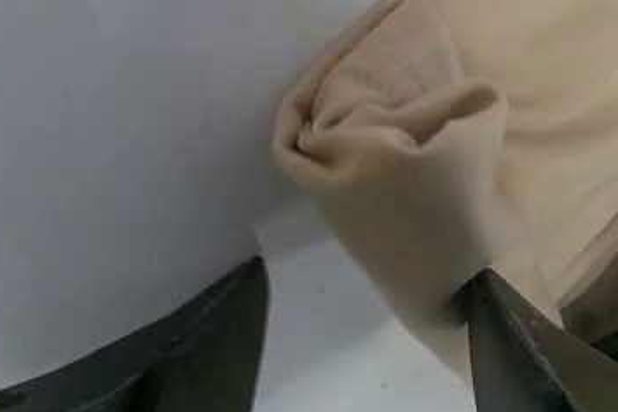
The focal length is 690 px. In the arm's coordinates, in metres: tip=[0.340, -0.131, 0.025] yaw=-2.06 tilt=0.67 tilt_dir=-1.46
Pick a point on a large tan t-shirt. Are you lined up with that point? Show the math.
Large tan t-shirt: at (594, 98)
Where the gripper would land if it went straight down: (359, 275)
Gap right in the picture ≈ 0.077 m
Gap up in the picture ≈ 0.024 m
Picture right, in the arm's axes = (cos(yaw), sin(yaw)) = (cos(-2.06), sin(-2.06)) = (-0.470, -0.883)
Picture up, in the arm's axes = (-sin(yaw), cos(yaw)) = (0.883, -0.470)
Move = gap right × picture right + gap up × picture up = 0.077 × (-0.470, -0.883) + 0.024 × (0.883, -0.470) = (-0.015, -0.079) m
Target = tip + move = (0.340, -0.131) + (-0.015, -0.079) = (0.325, -0.210) m
Distance to move = √((-0.015)² + (-0.079)²) = 0.080 m
Lined up (within 0.02 m)? 0.080 ≥ 0.02, so no
